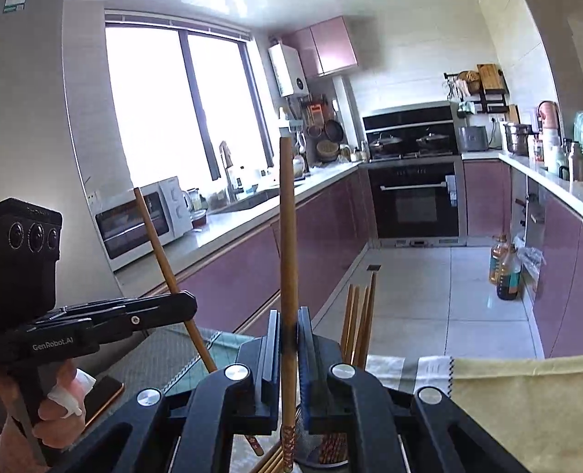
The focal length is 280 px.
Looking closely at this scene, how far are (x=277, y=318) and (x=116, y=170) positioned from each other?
1.389m

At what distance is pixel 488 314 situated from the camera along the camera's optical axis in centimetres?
130.7

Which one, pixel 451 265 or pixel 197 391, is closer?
pixel 197 391

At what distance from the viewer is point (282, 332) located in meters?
0.105

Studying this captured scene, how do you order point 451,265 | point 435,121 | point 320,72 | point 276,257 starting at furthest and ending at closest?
point 320,72
point 435,121
point 451,265
point 276,257

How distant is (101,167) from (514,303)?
2387 millimetres

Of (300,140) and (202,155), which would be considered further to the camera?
(300,140)

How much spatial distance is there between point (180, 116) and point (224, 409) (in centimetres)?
192.7

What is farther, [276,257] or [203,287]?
[276,257]

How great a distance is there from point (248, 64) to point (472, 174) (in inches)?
84.53

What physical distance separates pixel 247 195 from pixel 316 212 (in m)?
0.474

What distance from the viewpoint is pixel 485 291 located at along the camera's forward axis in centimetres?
149.8

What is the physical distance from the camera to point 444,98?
7.176 feet

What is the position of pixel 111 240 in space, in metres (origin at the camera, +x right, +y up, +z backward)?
(-0.618, -0.009, -0.830)

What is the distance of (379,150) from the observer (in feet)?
7.759

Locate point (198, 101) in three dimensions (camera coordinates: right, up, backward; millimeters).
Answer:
(-646, 966, -1754)

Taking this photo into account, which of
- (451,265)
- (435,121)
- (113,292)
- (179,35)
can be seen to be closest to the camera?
(113,292)

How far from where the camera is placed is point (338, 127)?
279.1 centimetres

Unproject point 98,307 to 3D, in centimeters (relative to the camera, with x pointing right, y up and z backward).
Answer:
(-14.4, -5.1, -16.9)

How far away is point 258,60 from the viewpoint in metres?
2.175

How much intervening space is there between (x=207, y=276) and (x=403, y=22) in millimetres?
2917

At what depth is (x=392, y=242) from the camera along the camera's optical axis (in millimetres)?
2457

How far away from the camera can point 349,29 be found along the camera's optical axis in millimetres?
2209
